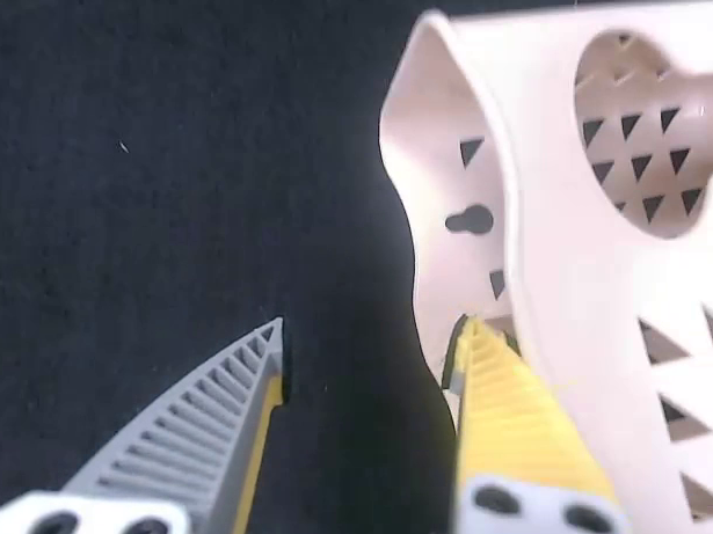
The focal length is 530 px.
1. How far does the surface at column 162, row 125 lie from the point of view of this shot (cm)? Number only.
17.6
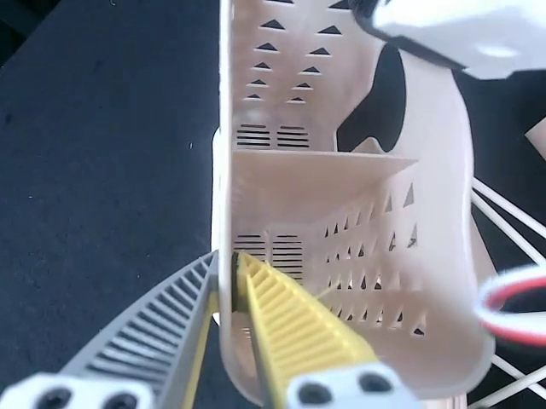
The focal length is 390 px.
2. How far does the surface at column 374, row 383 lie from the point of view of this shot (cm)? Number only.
7.7
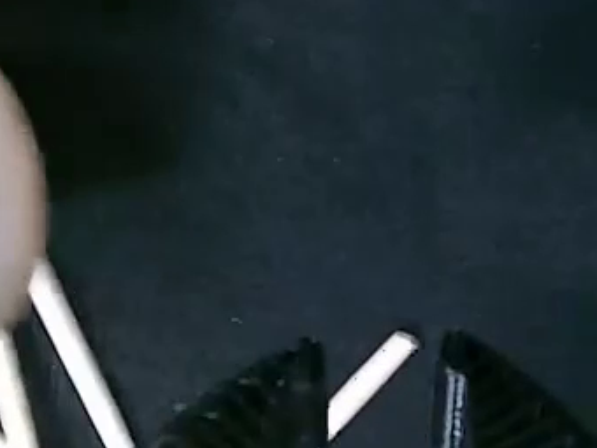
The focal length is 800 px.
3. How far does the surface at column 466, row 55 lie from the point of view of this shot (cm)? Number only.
14.9
